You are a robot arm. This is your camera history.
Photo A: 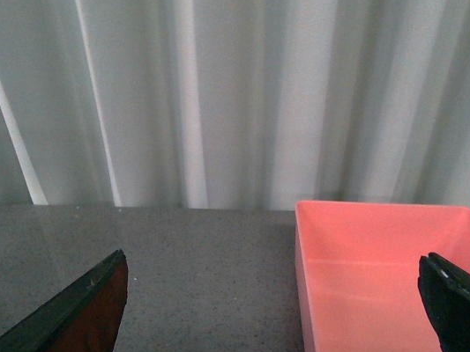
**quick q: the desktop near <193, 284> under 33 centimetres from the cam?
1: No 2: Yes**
1

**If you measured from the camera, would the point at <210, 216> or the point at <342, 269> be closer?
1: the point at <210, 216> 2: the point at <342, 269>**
2

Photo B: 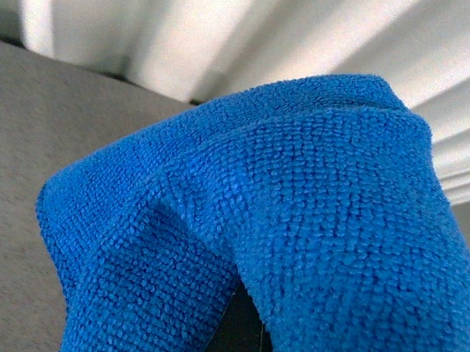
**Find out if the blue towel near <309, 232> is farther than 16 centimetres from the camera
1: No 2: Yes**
1

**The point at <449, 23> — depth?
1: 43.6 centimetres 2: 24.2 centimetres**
1

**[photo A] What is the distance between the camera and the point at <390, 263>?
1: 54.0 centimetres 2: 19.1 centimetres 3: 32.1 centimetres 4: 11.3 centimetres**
1

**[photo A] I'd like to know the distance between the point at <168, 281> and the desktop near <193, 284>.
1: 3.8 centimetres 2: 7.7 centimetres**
1

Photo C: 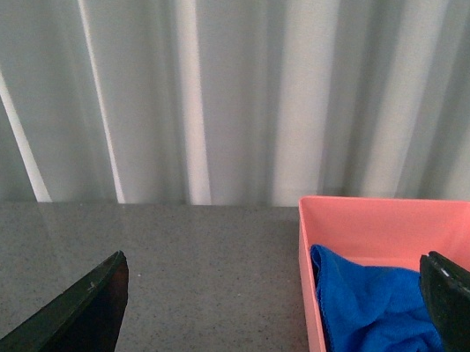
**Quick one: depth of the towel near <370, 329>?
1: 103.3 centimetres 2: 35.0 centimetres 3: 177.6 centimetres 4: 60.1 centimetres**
2

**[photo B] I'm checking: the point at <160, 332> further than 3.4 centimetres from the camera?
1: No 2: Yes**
2

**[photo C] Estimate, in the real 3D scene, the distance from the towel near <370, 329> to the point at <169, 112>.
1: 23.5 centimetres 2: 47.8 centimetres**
2

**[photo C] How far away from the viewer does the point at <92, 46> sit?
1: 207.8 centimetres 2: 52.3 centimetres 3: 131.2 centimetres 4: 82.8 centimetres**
2

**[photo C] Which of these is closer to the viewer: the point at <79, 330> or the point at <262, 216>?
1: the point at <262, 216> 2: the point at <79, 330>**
2

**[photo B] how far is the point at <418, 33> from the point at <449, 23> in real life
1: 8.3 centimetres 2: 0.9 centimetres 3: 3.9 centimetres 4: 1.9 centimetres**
3

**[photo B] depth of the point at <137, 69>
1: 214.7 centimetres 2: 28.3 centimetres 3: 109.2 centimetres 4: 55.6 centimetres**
4

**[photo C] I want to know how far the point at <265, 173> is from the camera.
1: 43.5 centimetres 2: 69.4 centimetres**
2

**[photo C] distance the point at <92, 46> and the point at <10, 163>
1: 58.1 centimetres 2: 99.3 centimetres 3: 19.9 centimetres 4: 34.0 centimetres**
4

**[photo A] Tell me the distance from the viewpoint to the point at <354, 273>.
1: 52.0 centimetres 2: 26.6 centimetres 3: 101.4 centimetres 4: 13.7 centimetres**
1

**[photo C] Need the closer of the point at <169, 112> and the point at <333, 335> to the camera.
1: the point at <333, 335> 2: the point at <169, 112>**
1

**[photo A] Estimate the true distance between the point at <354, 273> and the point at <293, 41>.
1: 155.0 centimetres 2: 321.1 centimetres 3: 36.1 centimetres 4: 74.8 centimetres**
3

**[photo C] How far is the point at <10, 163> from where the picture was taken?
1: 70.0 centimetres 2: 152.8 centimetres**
1

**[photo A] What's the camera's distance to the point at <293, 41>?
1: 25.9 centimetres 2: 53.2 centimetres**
2

